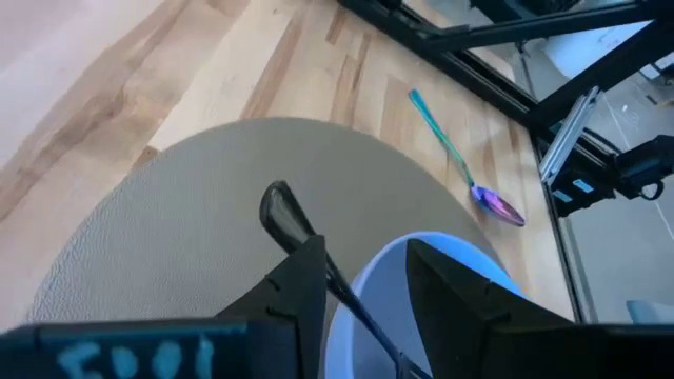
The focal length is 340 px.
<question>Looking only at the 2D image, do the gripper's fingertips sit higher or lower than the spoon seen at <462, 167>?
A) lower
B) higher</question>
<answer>A</answer>
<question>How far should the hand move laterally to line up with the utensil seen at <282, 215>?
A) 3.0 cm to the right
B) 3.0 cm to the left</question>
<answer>B</answer>
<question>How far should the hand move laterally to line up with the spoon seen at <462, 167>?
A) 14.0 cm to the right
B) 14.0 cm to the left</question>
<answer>A</answer>
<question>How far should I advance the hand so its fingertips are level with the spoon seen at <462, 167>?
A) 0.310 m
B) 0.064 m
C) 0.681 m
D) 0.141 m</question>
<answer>A</answer>
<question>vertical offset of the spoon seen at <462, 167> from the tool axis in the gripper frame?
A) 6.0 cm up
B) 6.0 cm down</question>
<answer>B</answer>
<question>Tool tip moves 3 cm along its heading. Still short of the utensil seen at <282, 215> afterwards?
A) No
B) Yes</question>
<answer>A</answer>
